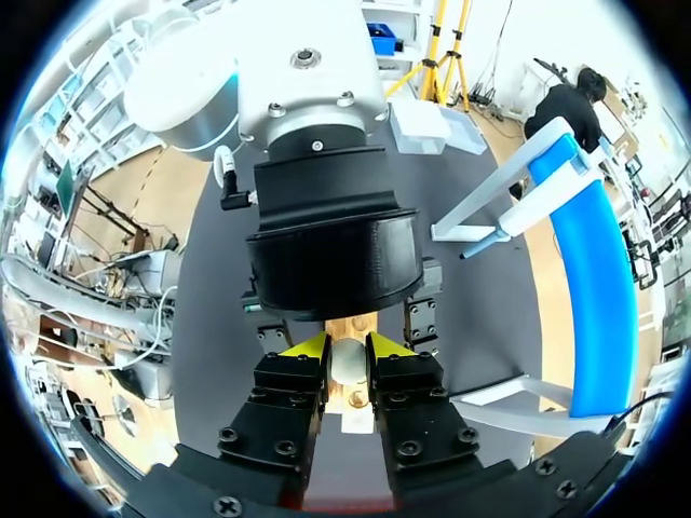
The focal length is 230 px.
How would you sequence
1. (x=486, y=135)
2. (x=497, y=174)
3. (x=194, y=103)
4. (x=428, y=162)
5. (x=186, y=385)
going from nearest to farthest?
(x=194, y=103)
(x=497, y=174)
(x=186, y=385)
(x=428, y=162)
(x=486, y=135)

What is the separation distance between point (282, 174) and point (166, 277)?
1155 mm

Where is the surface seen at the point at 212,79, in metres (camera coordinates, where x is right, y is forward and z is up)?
(-0.102, 0.108, 0.128)

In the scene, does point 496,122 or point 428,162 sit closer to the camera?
point 428,162

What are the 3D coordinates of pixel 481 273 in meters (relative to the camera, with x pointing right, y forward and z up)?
(0.225, 0.344, -0.037)

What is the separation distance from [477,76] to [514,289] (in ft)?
7.960

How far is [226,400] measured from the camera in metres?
0.275

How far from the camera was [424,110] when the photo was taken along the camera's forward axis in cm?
41.0

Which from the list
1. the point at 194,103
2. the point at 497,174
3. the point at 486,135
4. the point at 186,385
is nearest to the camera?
the point at 194,103

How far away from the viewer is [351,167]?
0.105 m

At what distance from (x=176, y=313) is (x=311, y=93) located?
0.436 metres

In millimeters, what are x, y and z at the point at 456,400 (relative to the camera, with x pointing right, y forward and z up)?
(155, 252, -217)

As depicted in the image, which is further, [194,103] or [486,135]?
[486,135]

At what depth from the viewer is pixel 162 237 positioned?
4.145 feet

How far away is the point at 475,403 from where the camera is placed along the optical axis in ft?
0.827

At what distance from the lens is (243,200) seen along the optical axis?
13.1 centimetres

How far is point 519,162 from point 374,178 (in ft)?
0.644

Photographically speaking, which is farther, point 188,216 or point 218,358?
point 188,216

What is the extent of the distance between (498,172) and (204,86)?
0.999 feet

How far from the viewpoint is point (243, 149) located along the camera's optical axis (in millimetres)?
468

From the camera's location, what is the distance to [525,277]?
1.101ft

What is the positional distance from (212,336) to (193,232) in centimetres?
21.4

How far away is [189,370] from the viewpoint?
289mm
